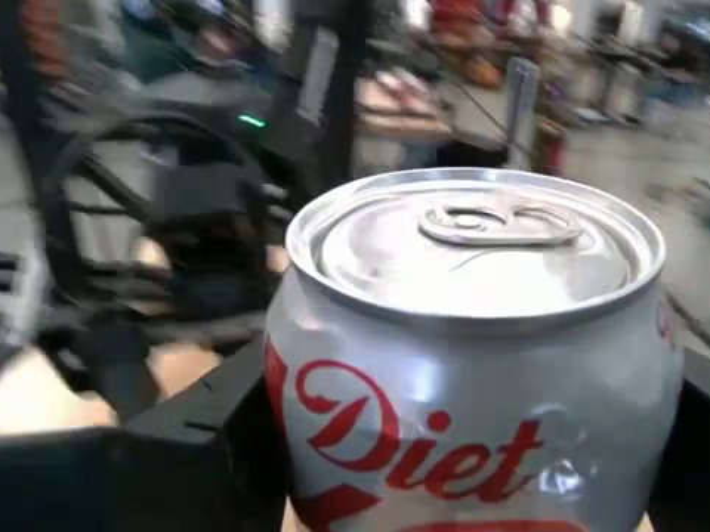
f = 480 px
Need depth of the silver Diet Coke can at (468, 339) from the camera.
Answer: ~2.2 inches
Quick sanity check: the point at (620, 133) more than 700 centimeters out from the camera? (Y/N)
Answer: N
